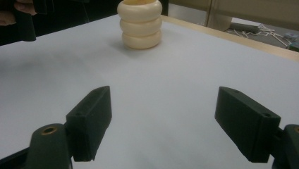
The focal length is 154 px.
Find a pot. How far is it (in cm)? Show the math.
Position in the image: (140, 24)
Edges: (120, 24), (161, 24)
Span in pixels = 161 - 120 = 41 px
Real span ≈ 9.6 cm
Distance = focal length · real span / span in pixels = 154 · 9.6 / 41 = 36.1 cm
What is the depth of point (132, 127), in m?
0.211
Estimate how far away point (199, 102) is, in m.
0.238
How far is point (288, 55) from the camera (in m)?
0.368
